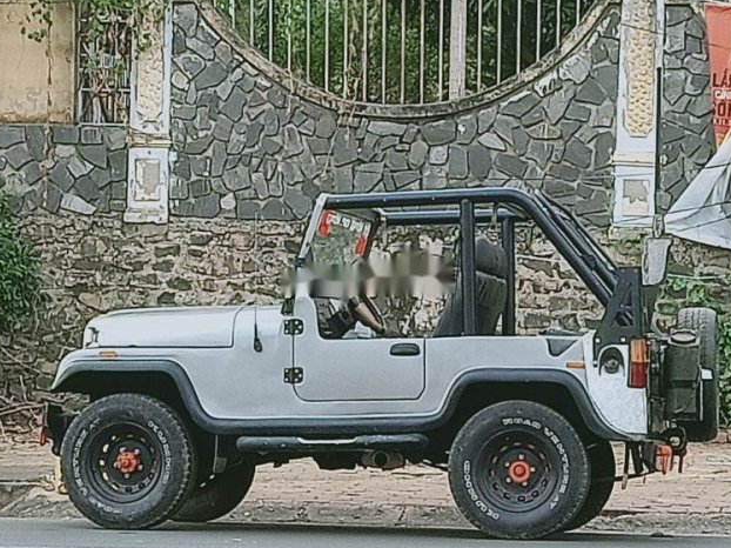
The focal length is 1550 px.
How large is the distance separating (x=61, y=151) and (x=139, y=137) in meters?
0.84

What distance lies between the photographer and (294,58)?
16205 millimetres

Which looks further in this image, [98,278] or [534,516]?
[98,278]

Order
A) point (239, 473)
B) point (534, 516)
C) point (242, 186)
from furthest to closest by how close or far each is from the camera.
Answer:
point (242, 186)
point (239, 473)
point (534, 516)

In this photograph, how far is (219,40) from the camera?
15.9 m

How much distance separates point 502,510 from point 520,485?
19 centimetres

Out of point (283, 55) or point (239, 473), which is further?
point (283, 55)

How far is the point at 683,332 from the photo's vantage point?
933 cm

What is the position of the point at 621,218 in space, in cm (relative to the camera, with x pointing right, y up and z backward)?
(258, 56, -1558)

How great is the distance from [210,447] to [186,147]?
6.63 m

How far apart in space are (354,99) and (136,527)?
741 cm

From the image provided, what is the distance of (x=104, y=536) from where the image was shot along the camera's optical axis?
9406 mm

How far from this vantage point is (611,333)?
9.04 m

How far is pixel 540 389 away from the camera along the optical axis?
9.23m

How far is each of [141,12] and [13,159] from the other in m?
2.06

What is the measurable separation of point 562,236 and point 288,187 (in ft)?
22.9

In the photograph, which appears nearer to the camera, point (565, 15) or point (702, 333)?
point (702, 333)

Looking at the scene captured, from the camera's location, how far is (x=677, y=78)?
50.8 ft

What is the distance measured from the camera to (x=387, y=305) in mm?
9765

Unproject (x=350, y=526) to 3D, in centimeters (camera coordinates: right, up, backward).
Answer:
(-10, -174, -1065)

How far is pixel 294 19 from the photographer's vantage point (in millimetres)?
16206

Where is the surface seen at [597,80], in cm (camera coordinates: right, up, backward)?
(235, 195, -1562)

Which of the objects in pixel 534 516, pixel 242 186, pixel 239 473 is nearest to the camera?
pixel 534 516
